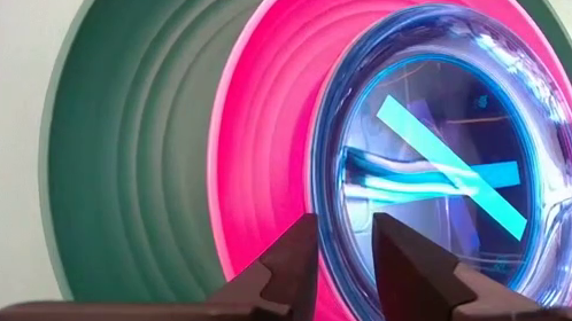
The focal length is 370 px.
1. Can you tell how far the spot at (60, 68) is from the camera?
I'd estimate 140 millimeters.
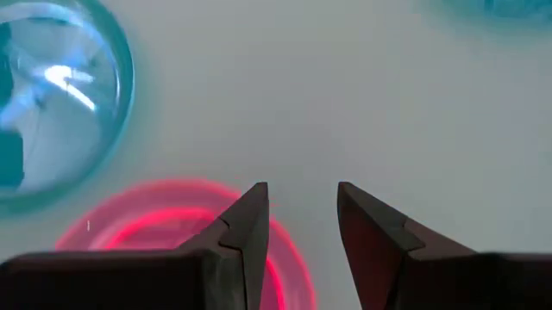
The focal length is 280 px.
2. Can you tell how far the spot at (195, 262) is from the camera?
I'd estimate 36 millimeters.
